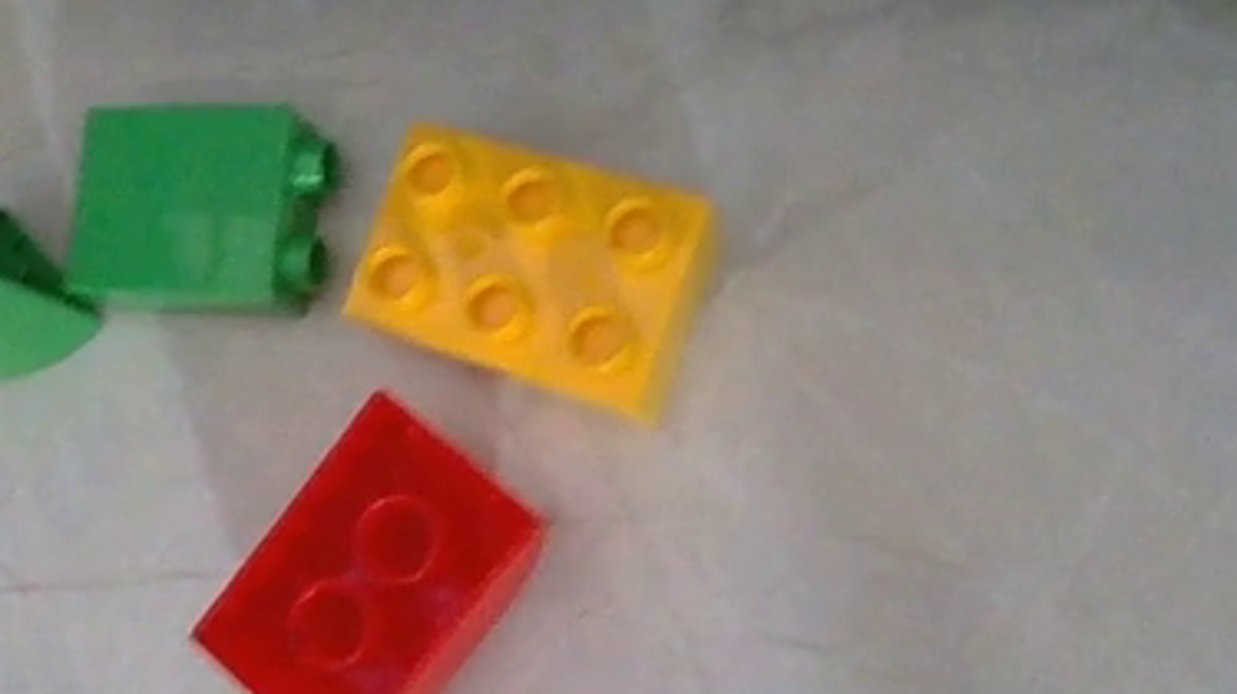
If the photo were mistakenly rotated 180 degrees and then flipped left-to-right, which side of centre would the green brick at (x=200, y=196) be on, left or right? Answer: Left.
To stop the green brick at (x=200, y=196) from being pushed sideways into the yellow brick at (x=547, y=269), which side of the green brick at (x=200, y=196) should a stopper go on, left or right, as the camera sees it? Answer: Right.
